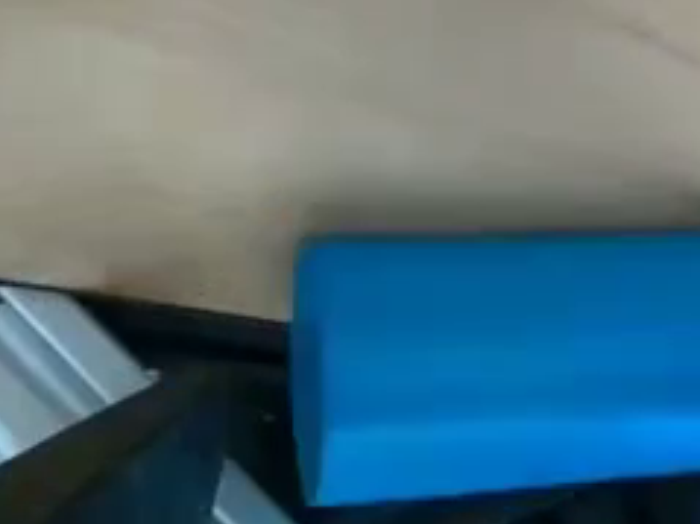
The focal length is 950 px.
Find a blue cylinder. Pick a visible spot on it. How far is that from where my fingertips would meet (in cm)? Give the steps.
Where the fingertips would meet: pixel (532, 408), depth ≈ 10.9 cm
Blue cylinder: pixel (540, 358), depth ≈ 10.4 cm
Ahead = object depth - fingertip depth = 10.4 - 10.9 = -0.5 cm
Right of the fingertips ≈ 0.0 cm
Down from the fingertips ≈ -0.6 cm
Straight-line distance = √(ahead² + right² + down²) = √((-0.5)² + 0.0² + (-0.6)²) = 0.8 cm
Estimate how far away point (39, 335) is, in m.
0.118
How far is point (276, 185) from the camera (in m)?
0.116
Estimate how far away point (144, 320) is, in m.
0.131
